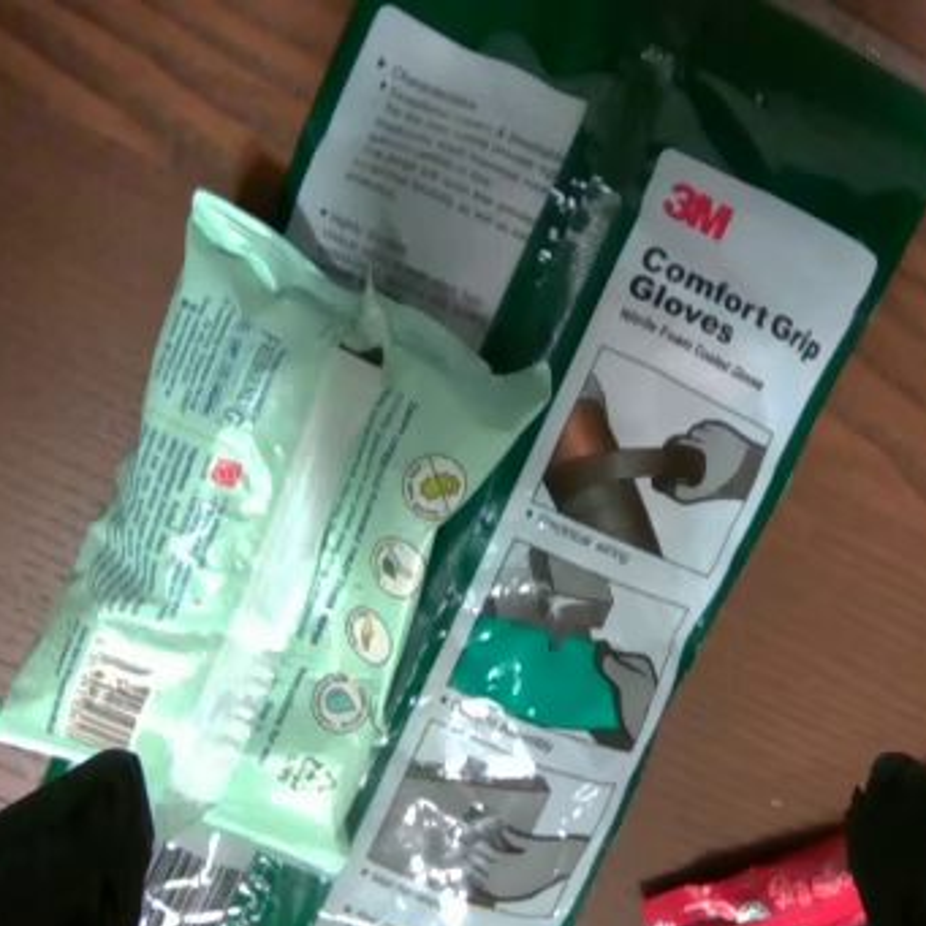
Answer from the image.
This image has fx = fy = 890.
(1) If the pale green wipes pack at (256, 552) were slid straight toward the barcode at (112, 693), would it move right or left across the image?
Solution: left
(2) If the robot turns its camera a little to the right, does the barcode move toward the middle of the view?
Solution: no
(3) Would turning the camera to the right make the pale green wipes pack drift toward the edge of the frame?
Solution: yes
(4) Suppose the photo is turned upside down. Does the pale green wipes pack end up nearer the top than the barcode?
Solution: no
